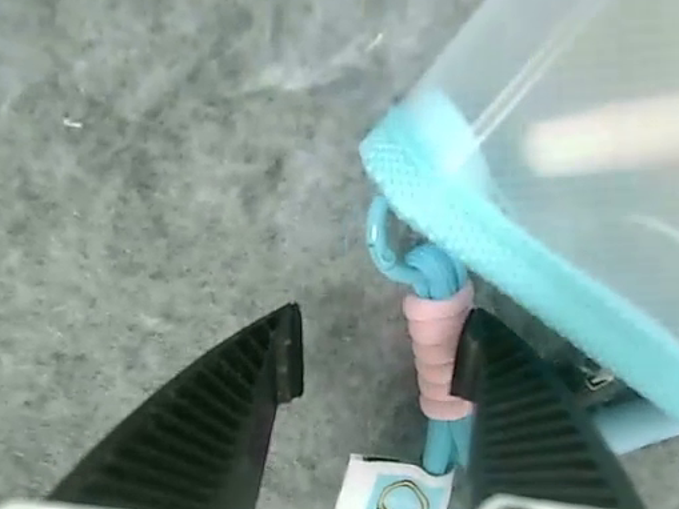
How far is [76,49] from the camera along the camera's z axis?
0.11 metres

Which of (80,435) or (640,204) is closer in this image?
(640,204)

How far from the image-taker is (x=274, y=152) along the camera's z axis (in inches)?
4.56

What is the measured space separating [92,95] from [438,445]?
10.8cm

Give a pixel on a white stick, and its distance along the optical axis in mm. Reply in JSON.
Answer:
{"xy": [646, 131], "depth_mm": 112}

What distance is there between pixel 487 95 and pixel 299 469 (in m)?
0.10

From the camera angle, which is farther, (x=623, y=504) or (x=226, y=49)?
(x=226, y=49)

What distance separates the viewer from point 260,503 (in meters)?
0.16

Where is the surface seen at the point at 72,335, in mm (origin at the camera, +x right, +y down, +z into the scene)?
(-60, 18, 138)

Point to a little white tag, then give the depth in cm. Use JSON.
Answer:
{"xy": [387, 503], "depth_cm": 15.8}

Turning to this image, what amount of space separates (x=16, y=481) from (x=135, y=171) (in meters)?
0.10

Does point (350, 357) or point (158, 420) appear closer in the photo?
point (158, 420)

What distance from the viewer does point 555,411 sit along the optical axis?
9.8 centimetres

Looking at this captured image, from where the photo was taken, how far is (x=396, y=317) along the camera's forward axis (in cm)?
13.4

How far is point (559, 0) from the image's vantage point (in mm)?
101

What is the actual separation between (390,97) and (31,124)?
2.66 inches

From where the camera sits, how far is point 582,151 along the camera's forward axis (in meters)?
0.11

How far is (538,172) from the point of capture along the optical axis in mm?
117

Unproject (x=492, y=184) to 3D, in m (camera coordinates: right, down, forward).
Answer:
(0.030, -0.014, 0.118)
